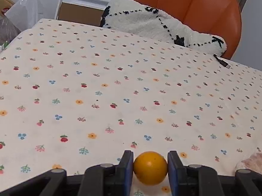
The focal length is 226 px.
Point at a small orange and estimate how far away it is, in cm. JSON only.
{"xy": [150, 167], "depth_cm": 14.3}
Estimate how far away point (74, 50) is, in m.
0.32
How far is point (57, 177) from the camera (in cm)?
9.0
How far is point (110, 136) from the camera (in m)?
0.20
